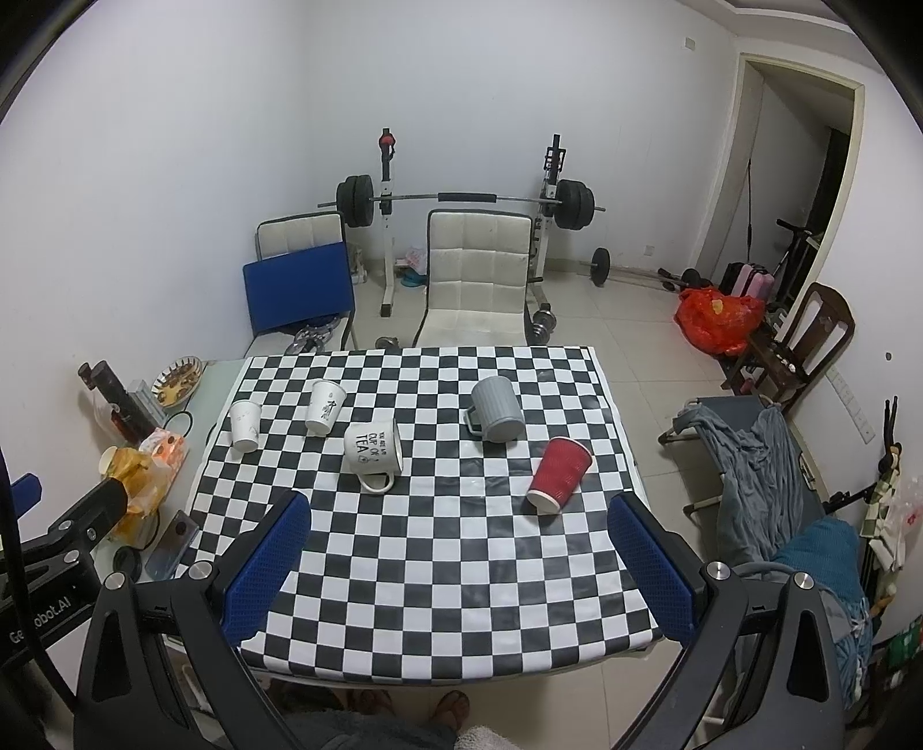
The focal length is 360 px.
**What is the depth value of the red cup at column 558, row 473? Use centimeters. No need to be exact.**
55

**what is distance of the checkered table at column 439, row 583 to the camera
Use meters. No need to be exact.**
0.49

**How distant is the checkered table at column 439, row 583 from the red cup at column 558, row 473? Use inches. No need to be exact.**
10

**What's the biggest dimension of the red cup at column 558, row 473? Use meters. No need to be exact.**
0.13

